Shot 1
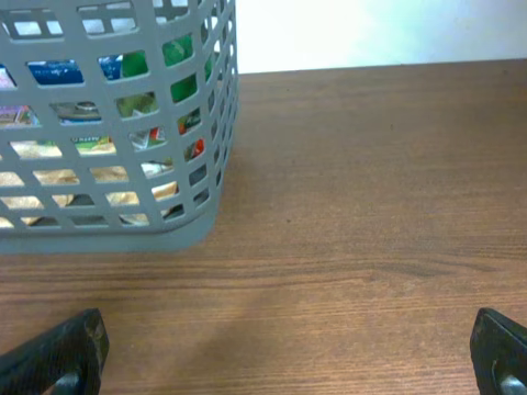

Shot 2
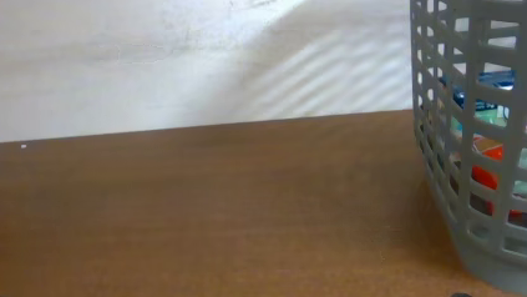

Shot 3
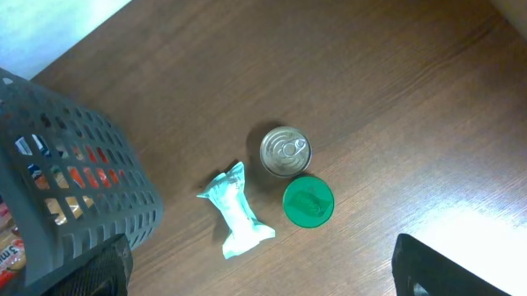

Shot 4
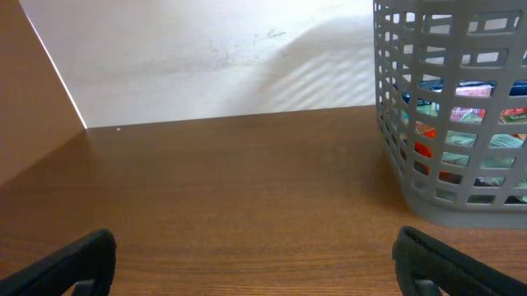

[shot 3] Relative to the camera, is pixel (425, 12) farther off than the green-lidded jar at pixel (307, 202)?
Yep

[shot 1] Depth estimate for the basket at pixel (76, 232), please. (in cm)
The depth is 29.9 cm.

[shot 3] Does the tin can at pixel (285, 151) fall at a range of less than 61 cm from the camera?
Yep

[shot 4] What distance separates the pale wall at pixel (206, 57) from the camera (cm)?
56.9 cm from the camera.

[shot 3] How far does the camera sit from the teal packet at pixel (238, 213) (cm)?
Maybe 41.7 cm.

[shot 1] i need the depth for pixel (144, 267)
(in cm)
Approximately 30.5 cm.

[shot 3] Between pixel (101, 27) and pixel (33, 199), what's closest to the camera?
I'd say pixel (33, 199).

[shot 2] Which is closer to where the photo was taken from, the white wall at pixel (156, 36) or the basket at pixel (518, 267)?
The basket is nearer.

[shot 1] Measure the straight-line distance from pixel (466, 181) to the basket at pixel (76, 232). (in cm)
It comes to 36.5 cm.

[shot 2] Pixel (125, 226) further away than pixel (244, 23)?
Nope

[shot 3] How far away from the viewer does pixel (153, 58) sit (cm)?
Looks like 49.6 cm.

